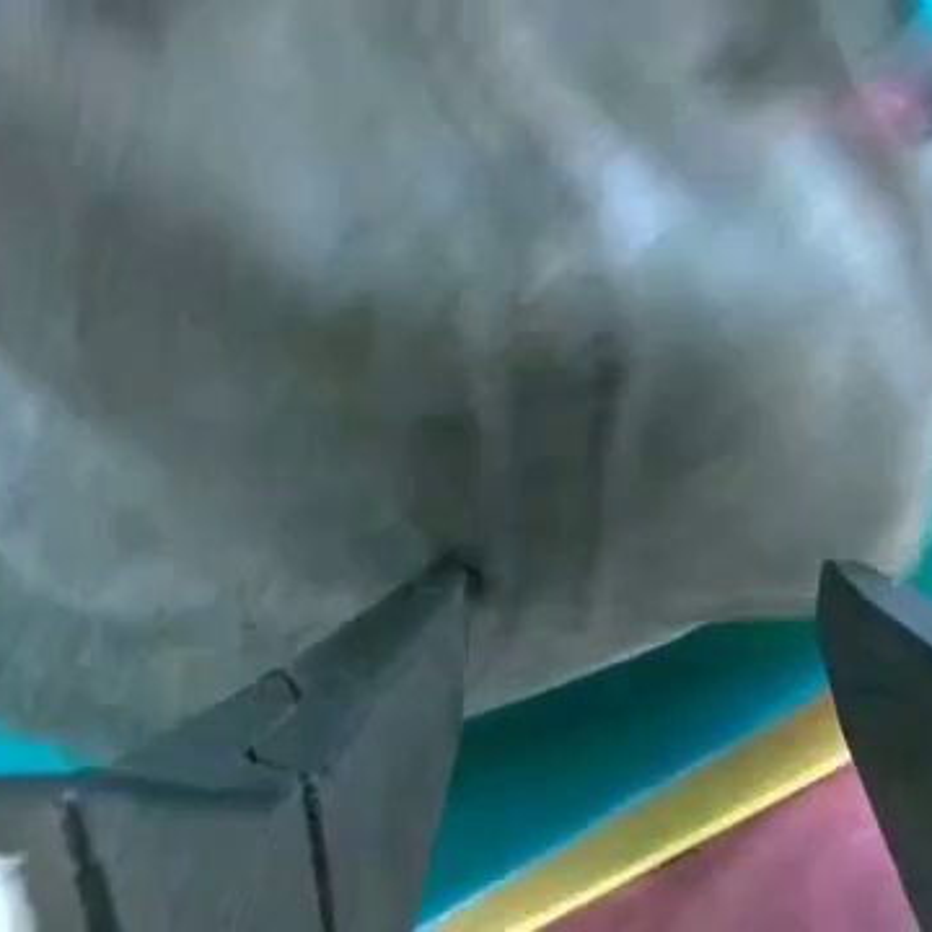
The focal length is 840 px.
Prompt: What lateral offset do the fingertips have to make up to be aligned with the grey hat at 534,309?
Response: 0.6 inches to the left.

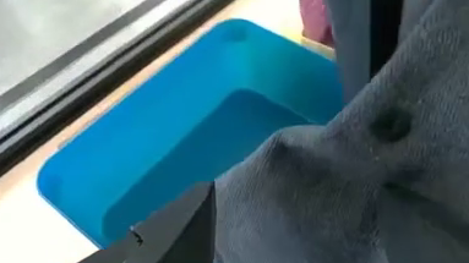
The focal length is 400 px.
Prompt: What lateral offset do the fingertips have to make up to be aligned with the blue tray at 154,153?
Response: 3.9 inches to the left.

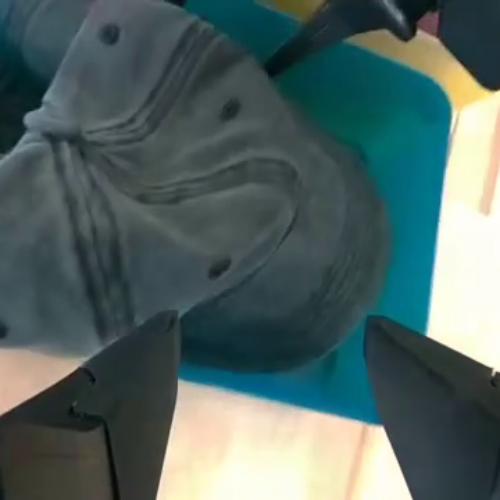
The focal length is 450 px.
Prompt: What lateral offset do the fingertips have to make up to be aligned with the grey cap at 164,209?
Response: 1.5 inches to the left.

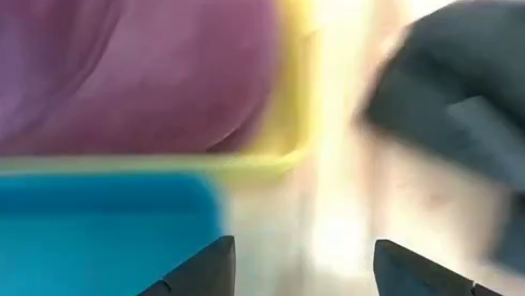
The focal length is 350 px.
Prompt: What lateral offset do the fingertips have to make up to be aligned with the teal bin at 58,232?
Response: 5.5 inches to the left.

